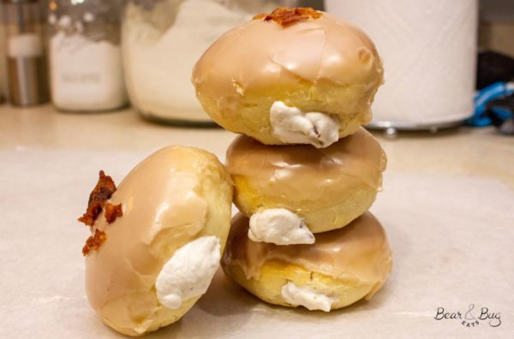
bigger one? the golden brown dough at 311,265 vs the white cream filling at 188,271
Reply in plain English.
The larger object between the golden brown dough at 311,265 and the white cream filling at 188,271 turns out to be the golden brown dough.
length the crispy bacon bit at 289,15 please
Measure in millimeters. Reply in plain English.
The physical length of the crispy bacon bit at 289,15 comes to roughly 33 mm.
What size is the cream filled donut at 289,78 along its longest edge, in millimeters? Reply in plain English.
The length of the cream filled donut at 289,78 is about 87 mm.
